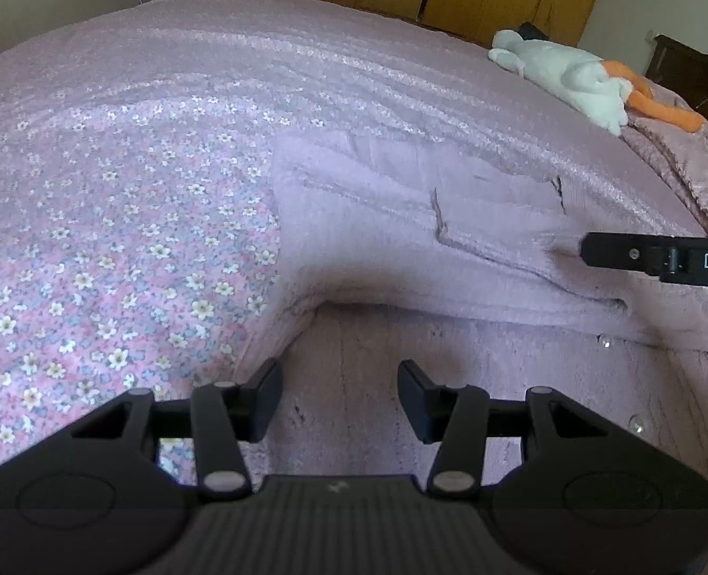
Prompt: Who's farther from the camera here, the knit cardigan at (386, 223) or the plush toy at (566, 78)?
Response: the plush toy

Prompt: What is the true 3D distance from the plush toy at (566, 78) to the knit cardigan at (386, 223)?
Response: 103.6 cm

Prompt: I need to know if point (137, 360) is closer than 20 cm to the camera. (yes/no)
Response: yes

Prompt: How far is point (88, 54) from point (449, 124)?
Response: 51.1 cm

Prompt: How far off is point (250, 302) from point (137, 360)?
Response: 6.5 cm

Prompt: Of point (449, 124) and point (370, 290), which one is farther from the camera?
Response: point (449, 124)

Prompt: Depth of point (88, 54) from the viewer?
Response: 38.3 cm

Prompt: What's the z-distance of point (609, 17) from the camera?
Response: 179.3 cm

